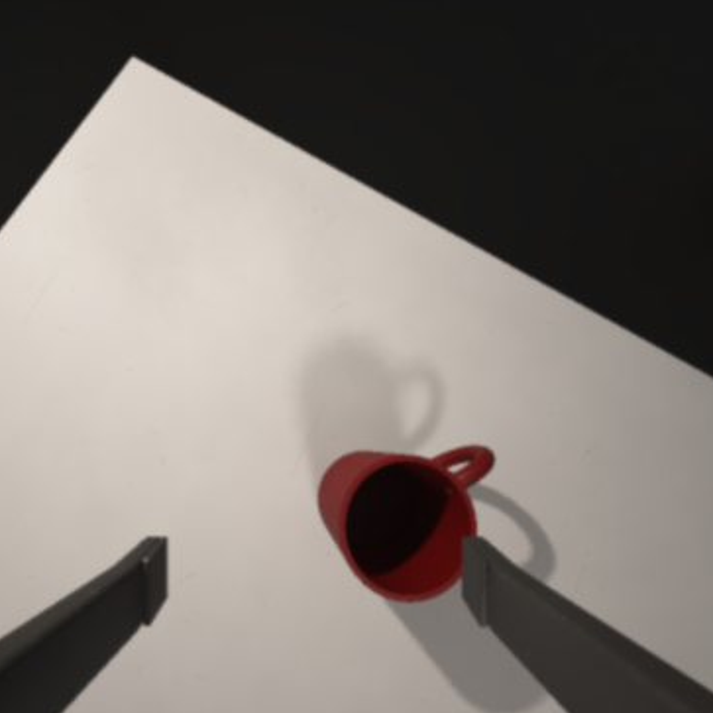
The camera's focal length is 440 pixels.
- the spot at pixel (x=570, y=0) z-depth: 1.48 m
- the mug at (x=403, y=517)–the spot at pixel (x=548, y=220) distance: 1.23 m
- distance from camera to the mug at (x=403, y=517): 0.30 m
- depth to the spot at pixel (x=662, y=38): 1.52 m
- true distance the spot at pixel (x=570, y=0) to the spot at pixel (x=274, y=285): 1.72 m
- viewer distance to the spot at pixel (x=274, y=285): 0.32 m
